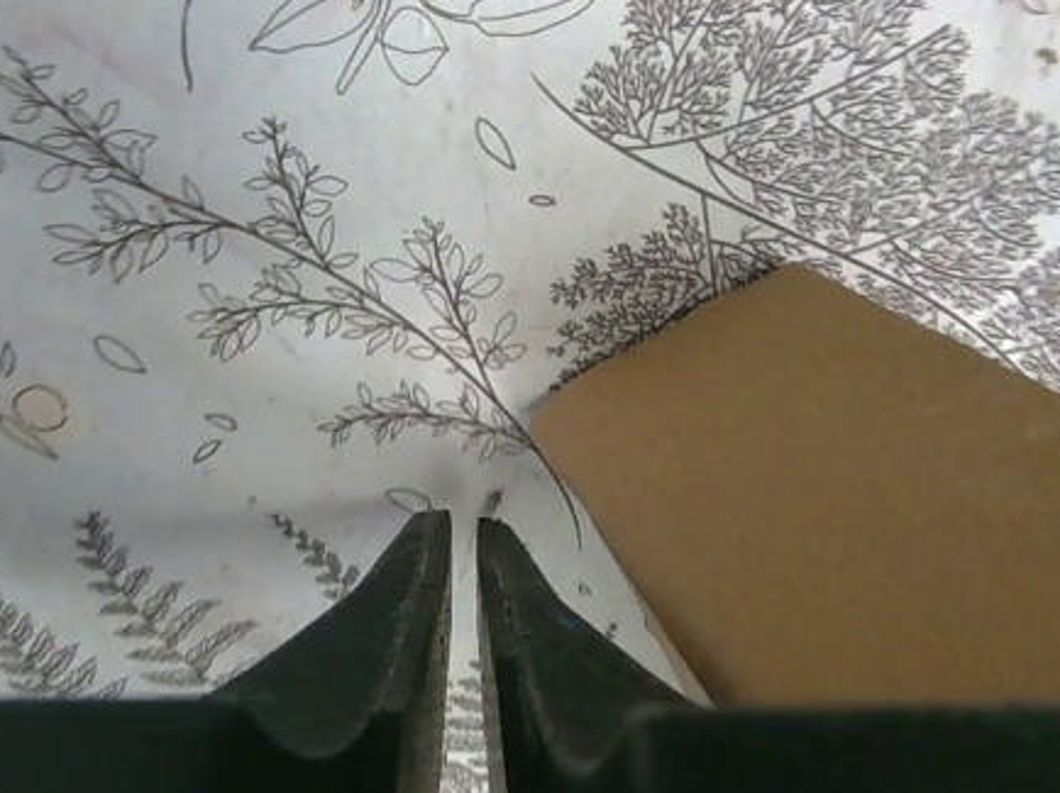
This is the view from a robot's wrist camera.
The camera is 138 mm above the tabletop.
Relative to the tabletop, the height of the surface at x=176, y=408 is 0 mm.
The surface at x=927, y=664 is 79 mm above the tabletop.
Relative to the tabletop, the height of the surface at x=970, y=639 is 79 mm.
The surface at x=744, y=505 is 47 mm above the tabletop.
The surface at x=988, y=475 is 63 mm above the tabletop.
